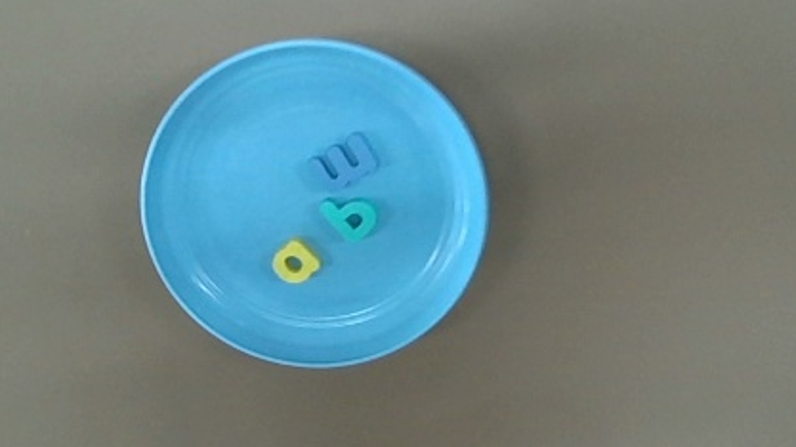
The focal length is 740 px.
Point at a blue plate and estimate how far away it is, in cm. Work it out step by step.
Pixel: (258, 146)
Edge pixels: (142, 203), (485, 203)
Span in pixels = 485 - 142 = 343 px
True span ~ 19.6 cm
Distance from the camera = focal length * true span / span in pixels = 740 * 19.6 / 343 = 42.3 cm
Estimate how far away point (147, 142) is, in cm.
43.0
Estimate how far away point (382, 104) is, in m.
0.415
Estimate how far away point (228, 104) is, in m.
0.412
